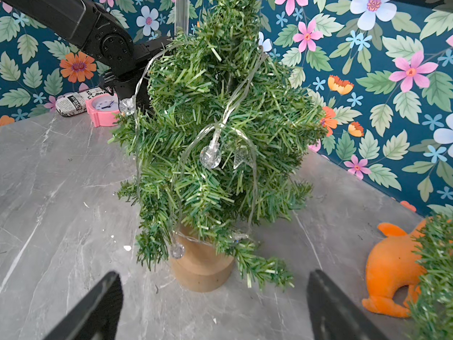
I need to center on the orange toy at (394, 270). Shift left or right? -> right
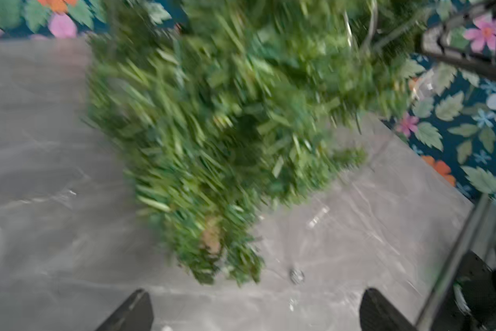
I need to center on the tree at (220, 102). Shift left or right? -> left
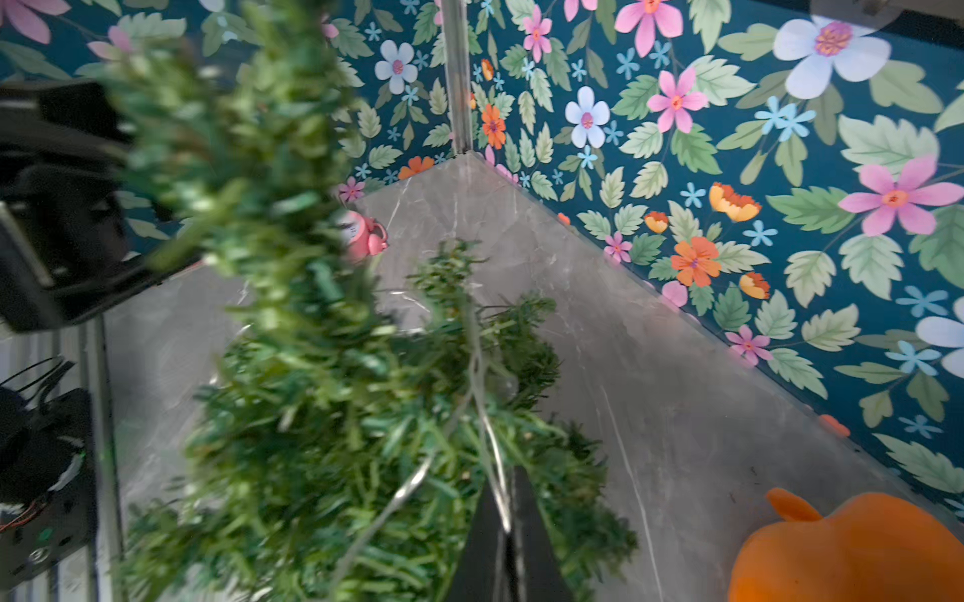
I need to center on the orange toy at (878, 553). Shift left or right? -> right
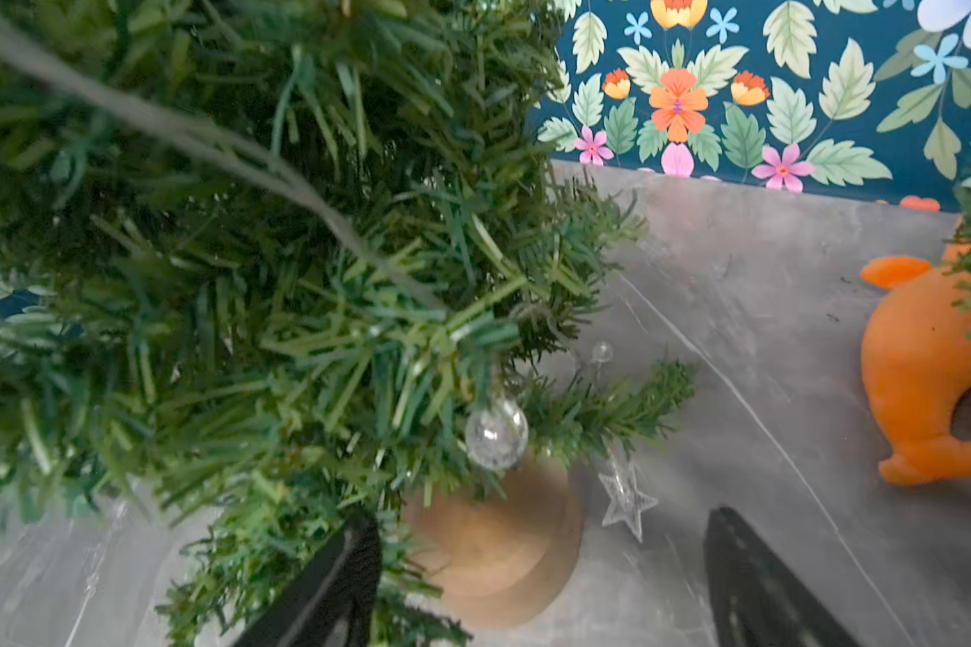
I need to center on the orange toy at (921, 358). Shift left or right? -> right
